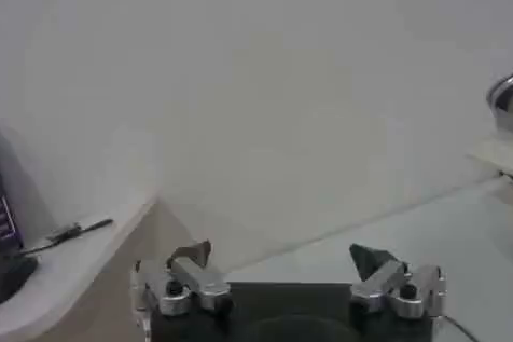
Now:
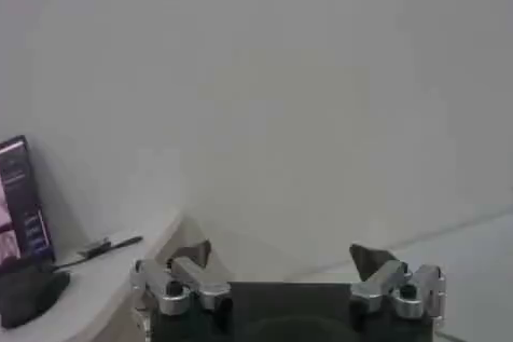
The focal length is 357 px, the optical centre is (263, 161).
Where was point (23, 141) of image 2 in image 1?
out of view
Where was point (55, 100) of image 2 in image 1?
[15, 81]
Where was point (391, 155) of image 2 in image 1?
[361, 132]
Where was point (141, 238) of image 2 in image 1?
[111, 221]
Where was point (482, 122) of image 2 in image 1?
[448, 97]
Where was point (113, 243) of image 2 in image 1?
[83, 227]
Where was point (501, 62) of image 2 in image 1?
[466, 37]
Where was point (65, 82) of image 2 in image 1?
[24, 61]
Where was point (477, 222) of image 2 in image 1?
[444, 195]
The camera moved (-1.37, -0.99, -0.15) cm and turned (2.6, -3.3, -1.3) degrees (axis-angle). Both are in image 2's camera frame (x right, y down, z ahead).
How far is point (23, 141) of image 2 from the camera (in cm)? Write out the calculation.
In image 1: out of view, so can't triangulate
Depth ≈ 67.4 cm
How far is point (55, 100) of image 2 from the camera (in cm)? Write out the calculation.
In image 1: (15, 81)
Lens distortion: small
With the camera's turn undone = (15, 81) rotated by (-2.6, 3.3, 1.3) degrees = (48, 95)
Disparity in x = 48 - 55 = -7 px, too small to triangulate
Depth ≈ 66.0 cm
